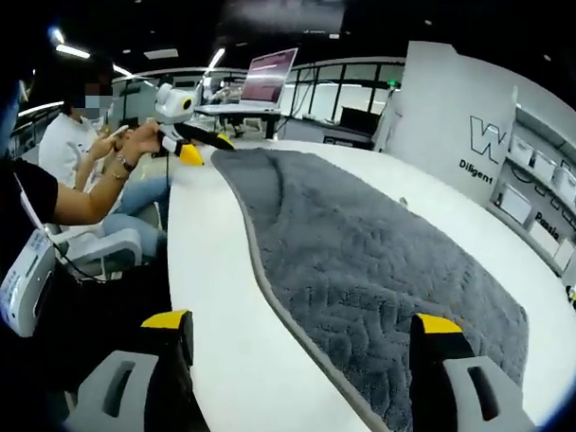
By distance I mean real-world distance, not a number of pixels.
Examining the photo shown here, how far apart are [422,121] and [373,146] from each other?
833 mm

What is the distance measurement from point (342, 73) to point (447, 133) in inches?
123.58

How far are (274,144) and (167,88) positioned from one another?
462mm

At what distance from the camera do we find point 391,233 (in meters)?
0.263

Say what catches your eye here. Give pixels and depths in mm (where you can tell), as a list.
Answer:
- laptop screen (267, 79): 640 mm
- white chair (122, 243)
- seated person (73, 145)
- towel (362, 254): 213 mm

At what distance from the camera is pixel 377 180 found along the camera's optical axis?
1.682 ft

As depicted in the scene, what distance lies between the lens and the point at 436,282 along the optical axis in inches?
7.08

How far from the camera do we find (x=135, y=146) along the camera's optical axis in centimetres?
30.2

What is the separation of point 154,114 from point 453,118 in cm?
297.1

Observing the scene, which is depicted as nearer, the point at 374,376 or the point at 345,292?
the point at 374,376

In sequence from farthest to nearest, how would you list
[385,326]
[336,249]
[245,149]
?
[245,149]
[336,249]
[385,326]

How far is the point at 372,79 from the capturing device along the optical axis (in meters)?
3.190

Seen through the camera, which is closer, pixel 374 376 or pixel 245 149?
pixel 374 376

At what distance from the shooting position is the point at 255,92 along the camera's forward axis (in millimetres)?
707

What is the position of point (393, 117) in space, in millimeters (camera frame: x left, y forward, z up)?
(-1428, 2246, 1387)

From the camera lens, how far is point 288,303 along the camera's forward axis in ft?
0.486

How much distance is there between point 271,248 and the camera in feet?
0.666

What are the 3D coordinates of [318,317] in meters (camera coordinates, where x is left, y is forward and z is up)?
(-0.023, 0.139, -0.078)
